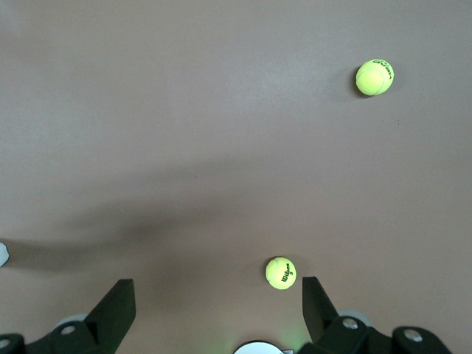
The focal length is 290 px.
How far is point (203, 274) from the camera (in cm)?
67.8
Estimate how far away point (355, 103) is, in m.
0.588
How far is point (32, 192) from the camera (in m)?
0.641
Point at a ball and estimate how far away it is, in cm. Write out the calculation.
Location: (280, 273)
Endpoints: (269, 261), (292, 284)
Apparent size = sqrt((292 - 269)^2 + (284 - 261)^2) = 33 px
True size ≈ 6.8 cm
Distance = focal length * true size / apparent size = 290 * 6.8 / 33 = 59.8 cm
